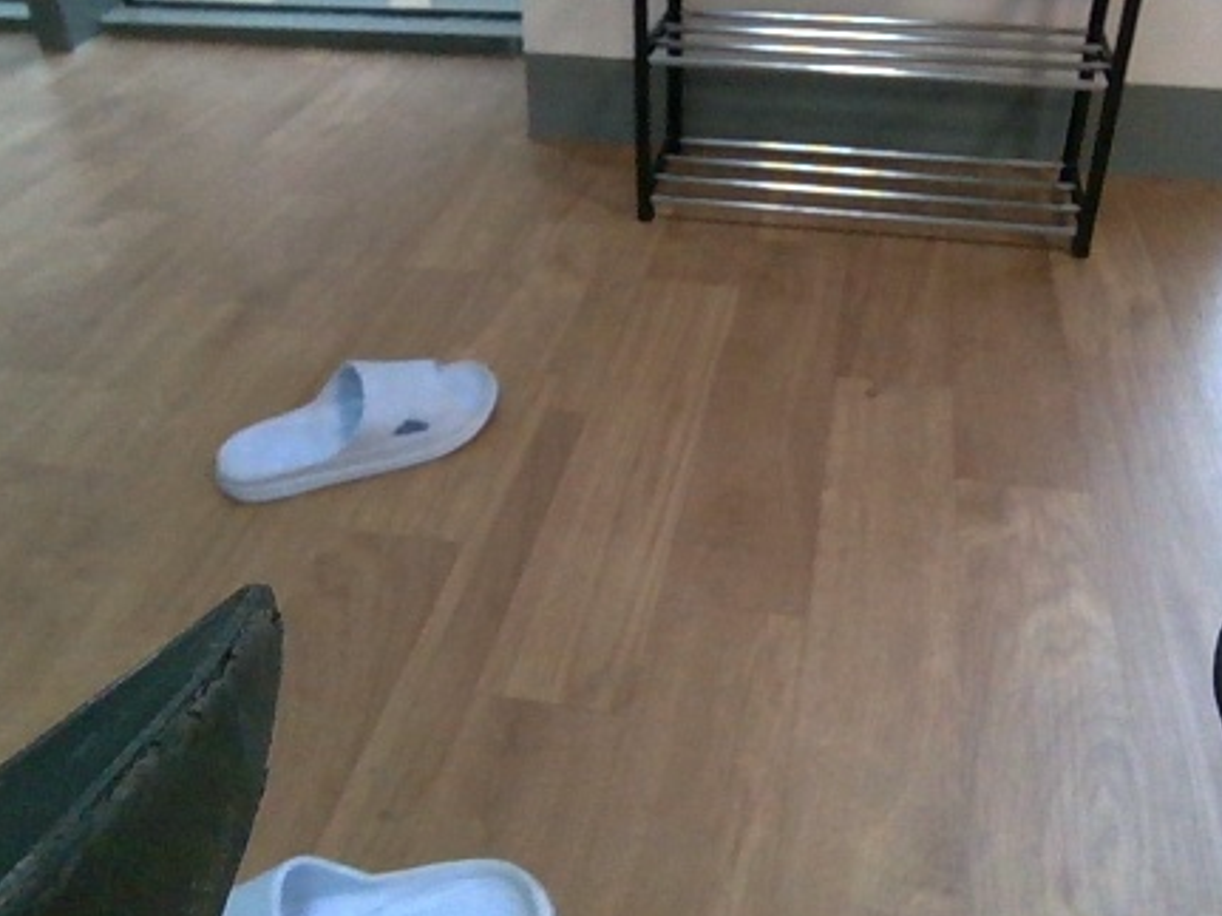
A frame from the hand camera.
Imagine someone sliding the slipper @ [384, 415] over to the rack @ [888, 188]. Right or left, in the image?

right

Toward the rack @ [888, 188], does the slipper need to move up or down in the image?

up

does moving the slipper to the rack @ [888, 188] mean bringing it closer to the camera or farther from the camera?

farther

